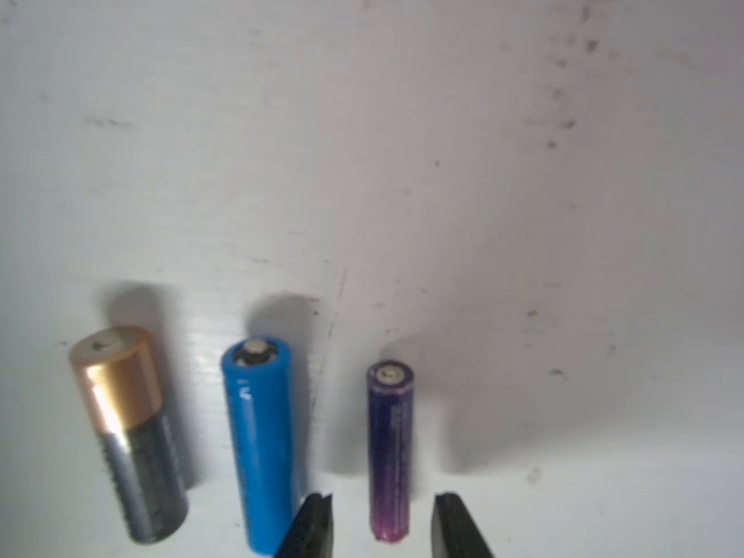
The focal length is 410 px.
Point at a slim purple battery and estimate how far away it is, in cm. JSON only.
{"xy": [390, 449], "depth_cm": 8.9}
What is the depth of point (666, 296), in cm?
8.3
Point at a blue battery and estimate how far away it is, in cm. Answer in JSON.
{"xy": [264, 446], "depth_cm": 8.4}
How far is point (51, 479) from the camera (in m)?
0.105
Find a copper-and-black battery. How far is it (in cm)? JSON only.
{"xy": [132, 432], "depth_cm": 8.4}
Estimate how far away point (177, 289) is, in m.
0.084
